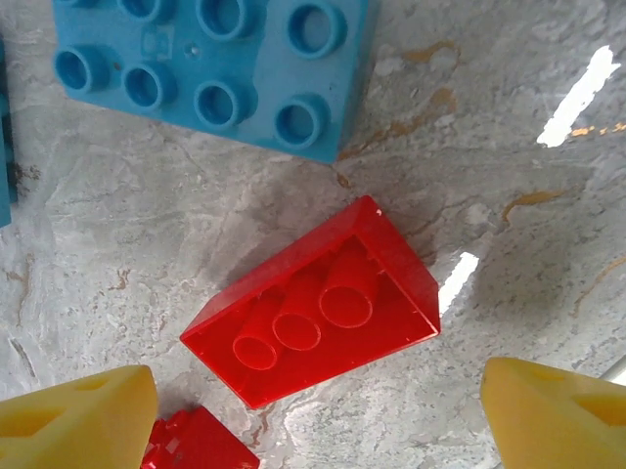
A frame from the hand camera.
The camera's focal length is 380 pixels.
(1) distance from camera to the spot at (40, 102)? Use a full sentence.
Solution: In this image, the depth of the spot at (40, 102) is roughly 11.1 cm.
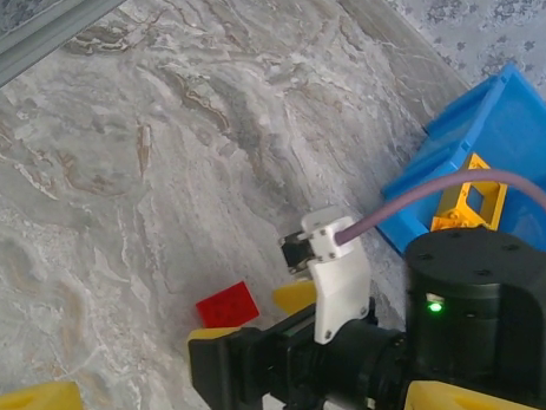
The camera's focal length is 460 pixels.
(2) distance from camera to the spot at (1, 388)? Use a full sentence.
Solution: In this image, the depth of the spot at (1, 388) is roughly 29.0 cm.
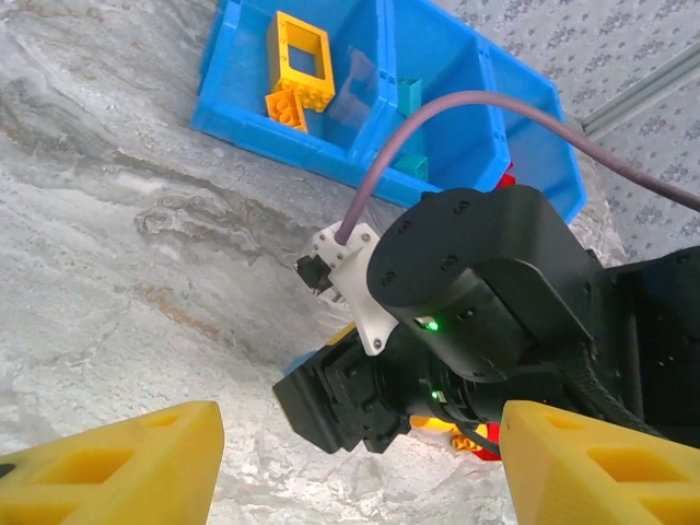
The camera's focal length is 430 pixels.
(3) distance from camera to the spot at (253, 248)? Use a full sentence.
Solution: In this image, the depth of the spot at (253, 248) is roughly 39.0 cm.
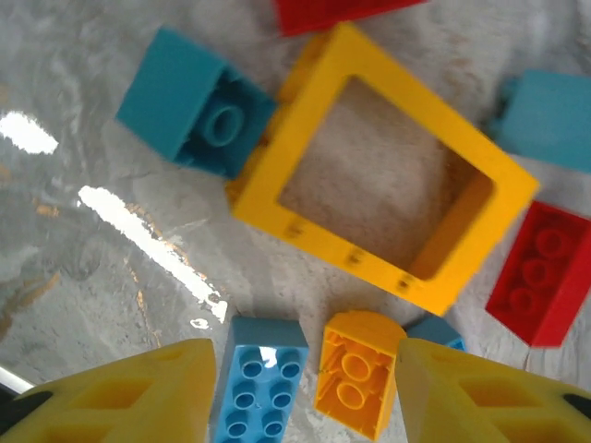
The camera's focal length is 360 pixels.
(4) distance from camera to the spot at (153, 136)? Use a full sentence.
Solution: In this image, the depth of the spot at (153, 136) is roughly 10.3 cm.
